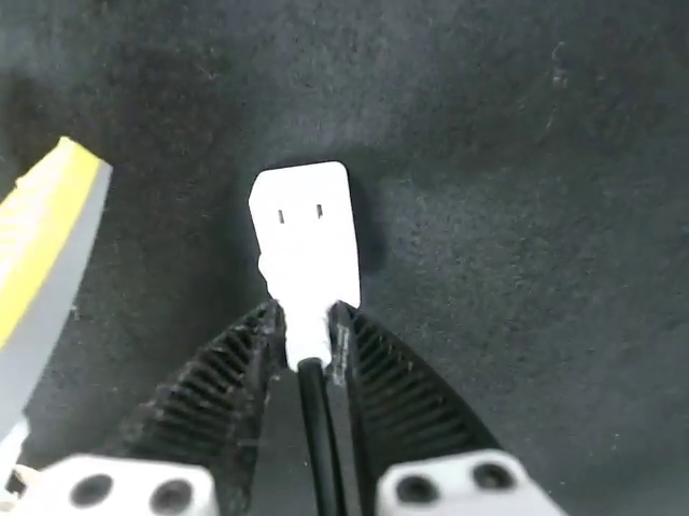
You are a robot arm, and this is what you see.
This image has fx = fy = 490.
Q: For this image, is the spot at pixel (230, 472) less than 0.036 meters away from the camera? (yes/no)
A: no
Q: What's the distance to the white outlet socket located at (306, 230) from the camera position?
A: Estimated at 0.140 meters.
Q: what depth is the spot at pixel (638, 214) at
A: I'd estimate 0.165 meters.
Q: what is distance of the spot at pixel (603, 152) to the camera
A: Roughly 0.154 meters.
Q: Which one's further back, the spot at pixel (448, 138) or the spot at pixel (402, 335)?
A: The more distant is the spot at pixel (402, 335).
